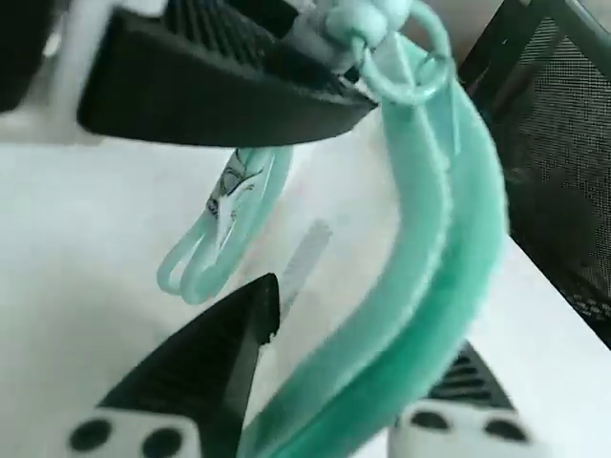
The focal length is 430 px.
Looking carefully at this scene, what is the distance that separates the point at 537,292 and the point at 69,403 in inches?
16.67

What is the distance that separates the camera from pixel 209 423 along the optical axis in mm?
80

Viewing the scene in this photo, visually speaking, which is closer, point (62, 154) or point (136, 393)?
point (136, 393)

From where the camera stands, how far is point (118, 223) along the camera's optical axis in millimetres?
302

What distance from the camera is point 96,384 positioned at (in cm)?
24.1

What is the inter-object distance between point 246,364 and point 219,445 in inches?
0.89

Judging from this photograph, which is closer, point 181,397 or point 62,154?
point 181,397

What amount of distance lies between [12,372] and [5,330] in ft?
0.082

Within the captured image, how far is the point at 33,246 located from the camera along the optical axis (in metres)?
0.272

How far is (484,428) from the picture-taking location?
0.251 ft

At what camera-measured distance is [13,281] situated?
0.255 metres

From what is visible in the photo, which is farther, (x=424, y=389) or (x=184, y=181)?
(x=184, y=181)

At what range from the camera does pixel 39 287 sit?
0.259 metres

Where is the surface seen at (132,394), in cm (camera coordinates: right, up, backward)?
(-3.5, -3.2, -8.3)

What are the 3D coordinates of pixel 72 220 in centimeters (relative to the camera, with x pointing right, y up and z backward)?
(-16.4, 0.6, -29.1)

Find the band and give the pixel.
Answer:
(420, 286)

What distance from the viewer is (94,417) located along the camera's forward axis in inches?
2.96

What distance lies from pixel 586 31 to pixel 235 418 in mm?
754
